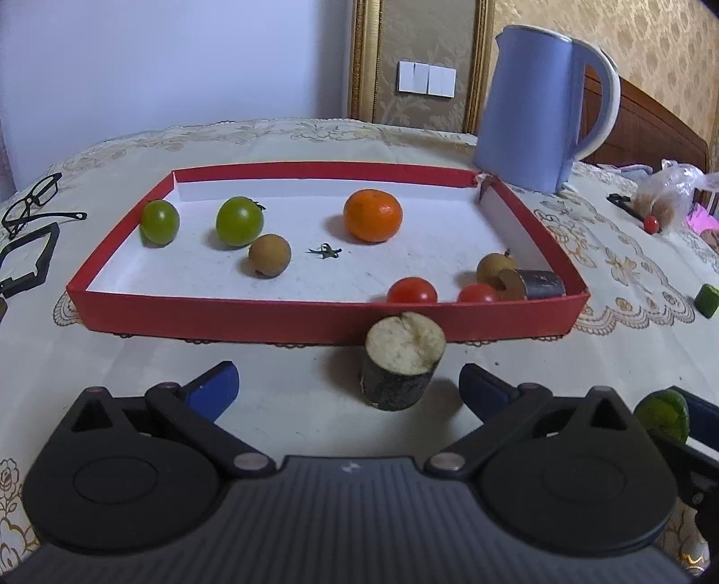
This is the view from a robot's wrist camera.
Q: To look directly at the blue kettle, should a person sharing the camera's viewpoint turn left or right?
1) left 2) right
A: 2
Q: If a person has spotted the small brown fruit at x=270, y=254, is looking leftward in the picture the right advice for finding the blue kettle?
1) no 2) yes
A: 1
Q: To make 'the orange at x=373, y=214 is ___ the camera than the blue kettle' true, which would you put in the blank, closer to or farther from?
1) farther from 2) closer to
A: 2
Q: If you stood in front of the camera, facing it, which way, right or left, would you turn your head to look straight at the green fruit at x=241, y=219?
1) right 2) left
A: 1
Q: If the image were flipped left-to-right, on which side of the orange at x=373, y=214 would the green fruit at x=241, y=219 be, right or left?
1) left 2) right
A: 2
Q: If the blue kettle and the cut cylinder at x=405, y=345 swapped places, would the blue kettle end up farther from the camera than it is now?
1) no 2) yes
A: 1
